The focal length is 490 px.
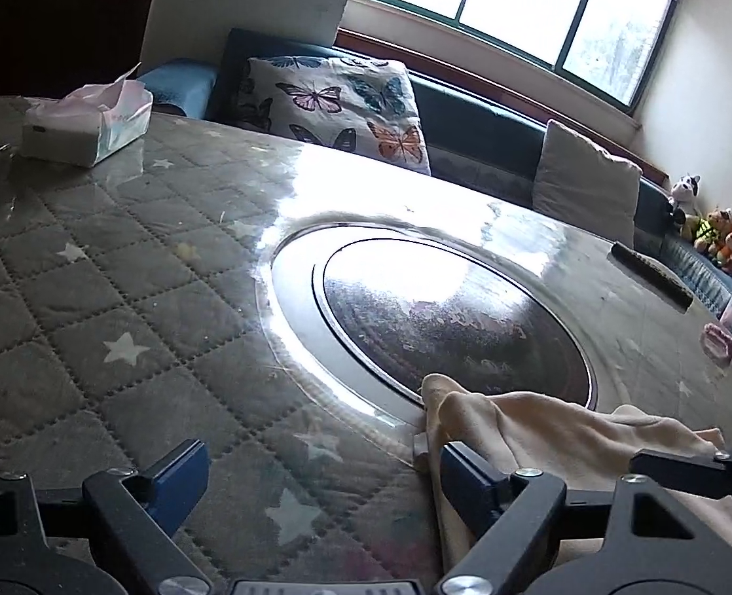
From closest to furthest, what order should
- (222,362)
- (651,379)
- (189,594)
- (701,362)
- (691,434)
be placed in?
(189,594), (222,362), (691,434), (651,379), (701,362)

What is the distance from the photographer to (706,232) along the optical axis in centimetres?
209.1

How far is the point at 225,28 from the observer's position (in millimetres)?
1781

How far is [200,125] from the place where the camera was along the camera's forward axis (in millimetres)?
567

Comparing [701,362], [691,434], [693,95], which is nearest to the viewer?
[691,434]

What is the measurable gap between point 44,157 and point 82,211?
11.6 centimetres

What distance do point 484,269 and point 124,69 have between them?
2170 millimetres

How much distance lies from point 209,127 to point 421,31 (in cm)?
233.8

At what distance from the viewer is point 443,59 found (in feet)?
8.337

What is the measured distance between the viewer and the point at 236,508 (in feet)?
0.577

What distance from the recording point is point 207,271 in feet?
0.999

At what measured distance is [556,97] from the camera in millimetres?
2717

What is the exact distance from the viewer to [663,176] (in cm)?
256.7

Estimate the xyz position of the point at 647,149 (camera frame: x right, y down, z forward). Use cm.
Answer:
(191.0, -101.6, 276.3)

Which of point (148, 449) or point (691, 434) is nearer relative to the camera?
point (148, 449)

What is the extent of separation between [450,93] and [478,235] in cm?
161.9

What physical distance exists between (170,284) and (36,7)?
2.552m

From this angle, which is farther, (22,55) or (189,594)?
(22,55)

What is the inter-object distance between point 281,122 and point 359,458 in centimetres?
145.7

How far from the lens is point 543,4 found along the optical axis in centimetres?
250.8

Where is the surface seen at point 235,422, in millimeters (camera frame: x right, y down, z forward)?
(-60, 58, 213)

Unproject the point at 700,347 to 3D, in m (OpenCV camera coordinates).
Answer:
(0.461, 0.059, 0.546)

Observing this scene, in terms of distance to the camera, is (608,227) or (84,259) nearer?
(84,259)
